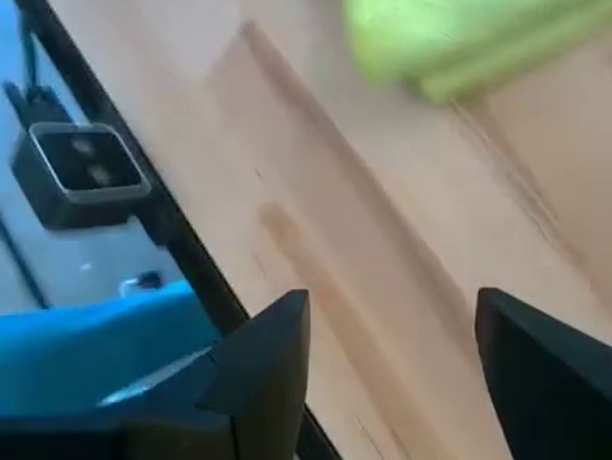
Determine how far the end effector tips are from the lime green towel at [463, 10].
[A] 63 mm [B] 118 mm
B
